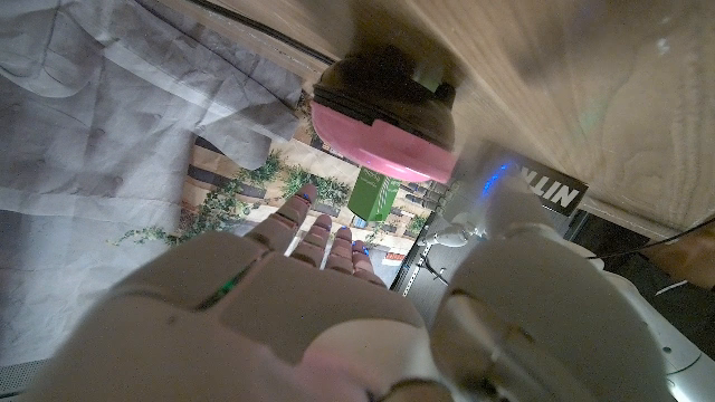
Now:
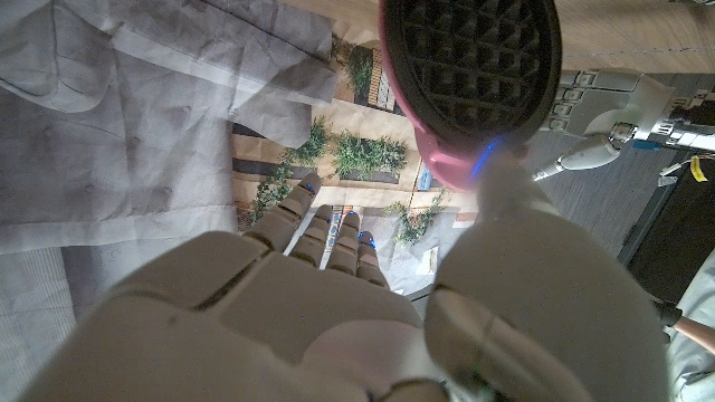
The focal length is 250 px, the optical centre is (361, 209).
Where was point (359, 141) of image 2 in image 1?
[308, 175]
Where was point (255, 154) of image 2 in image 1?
[211, 166]
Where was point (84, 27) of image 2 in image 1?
[81, 33]
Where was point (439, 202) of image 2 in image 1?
[372, 240]
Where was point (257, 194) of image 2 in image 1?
[205, 200]
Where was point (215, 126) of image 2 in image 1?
[179, 135]
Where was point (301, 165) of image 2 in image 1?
[251, 185]
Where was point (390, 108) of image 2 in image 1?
[341, 156]
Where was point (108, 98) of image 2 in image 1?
[85, 92]
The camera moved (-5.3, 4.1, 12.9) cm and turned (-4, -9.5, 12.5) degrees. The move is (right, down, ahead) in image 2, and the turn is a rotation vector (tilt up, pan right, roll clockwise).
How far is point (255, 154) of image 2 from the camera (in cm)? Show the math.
In image 1: (211, 166)
Lens distortion: small
Without the rotation = (211, 166) rotated by (4, 9.5, -12.5) degrees = (254, 179)
Shift in y = 179 - 154 = 25 px
Pixels from centre = 179 - 209 = -30 px
Depth = (focal length · move down - pixels from centre · move ahead) / shift = (250 · 4.1 - (-30) · 12.9) / 25 = (1025 - (-387)) / 25 = 1412 / 25 = 56.5 cm
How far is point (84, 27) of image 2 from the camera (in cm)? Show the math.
In image 1: (81, 33)
Lens distortion: small, but non-square pixels can throw off triangulation
Depth ≈ 38.4 cm
